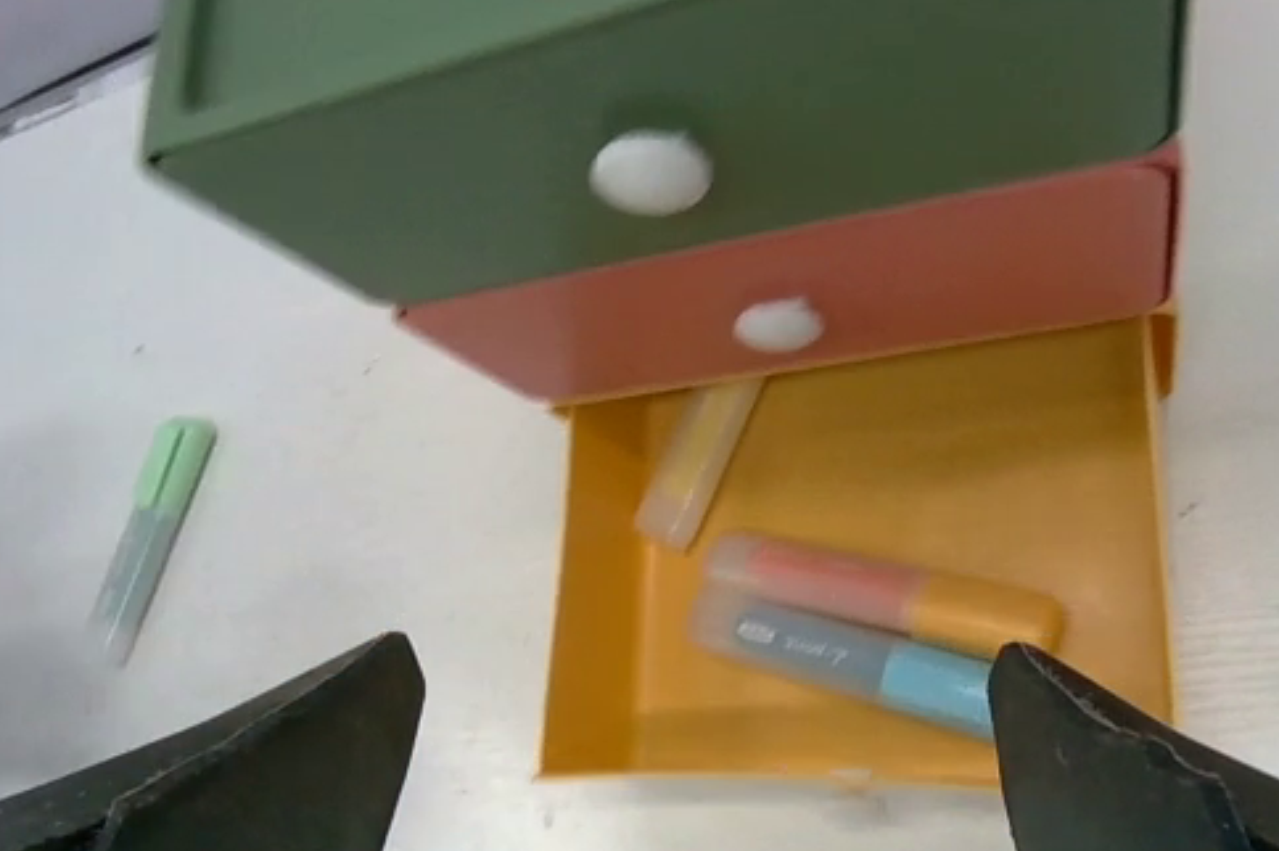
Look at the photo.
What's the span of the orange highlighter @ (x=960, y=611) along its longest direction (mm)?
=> It measures roughly 119 millimeters.
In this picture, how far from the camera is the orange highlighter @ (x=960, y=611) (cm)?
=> About 31.9 centimeters from the camera.
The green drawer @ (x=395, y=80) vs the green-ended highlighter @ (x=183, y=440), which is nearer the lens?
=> The nearer one is the green drawer.
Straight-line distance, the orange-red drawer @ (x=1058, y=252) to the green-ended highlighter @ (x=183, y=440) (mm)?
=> Best guess: 410 millimeters.
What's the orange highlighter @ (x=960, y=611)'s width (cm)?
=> 2.0 centimeters, roughly.
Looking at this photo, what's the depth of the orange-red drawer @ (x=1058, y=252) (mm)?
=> Roughly 231 millimeters from the viewpoint.
